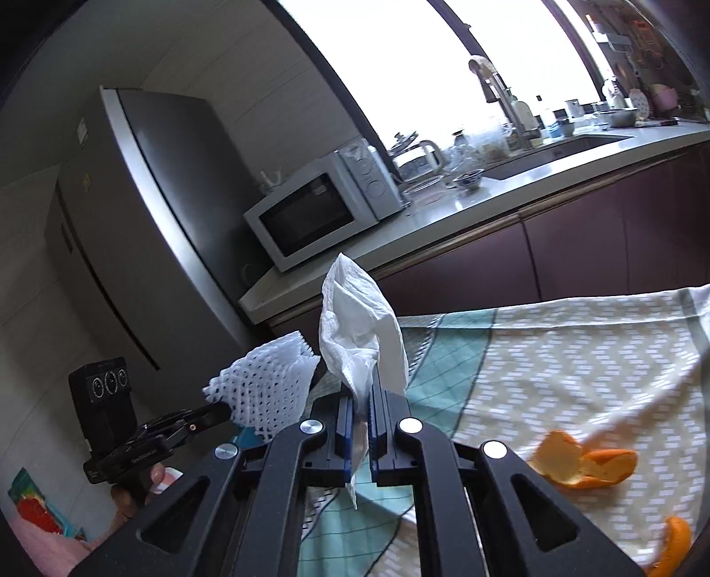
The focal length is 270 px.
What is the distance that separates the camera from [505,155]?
2.696 feet

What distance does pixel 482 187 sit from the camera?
62.4cm

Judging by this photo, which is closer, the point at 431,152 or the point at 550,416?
the point at 550,416

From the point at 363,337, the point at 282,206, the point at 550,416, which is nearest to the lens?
the point at 363,337

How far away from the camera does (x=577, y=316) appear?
9.69 inches

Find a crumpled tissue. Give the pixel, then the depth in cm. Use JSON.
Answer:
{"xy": [360, 329], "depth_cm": 12.6}

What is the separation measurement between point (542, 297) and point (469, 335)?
427 mm

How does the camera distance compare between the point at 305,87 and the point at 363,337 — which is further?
the point at 305,87

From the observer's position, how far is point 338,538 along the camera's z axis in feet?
0.62

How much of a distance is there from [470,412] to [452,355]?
0.10 m

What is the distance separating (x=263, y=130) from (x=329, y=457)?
4.251 ft

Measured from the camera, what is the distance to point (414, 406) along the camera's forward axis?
0.962 ft

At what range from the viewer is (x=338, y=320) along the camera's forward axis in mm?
125

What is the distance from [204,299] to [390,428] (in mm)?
698

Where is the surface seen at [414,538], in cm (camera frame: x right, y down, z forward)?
(4.8, 19.0, 16.2)

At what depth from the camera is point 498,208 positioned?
0.51m

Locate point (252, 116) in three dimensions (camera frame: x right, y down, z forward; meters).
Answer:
(-0.470, -0.865, 0.941)

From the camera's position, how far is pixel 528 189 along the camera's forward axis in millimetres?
477
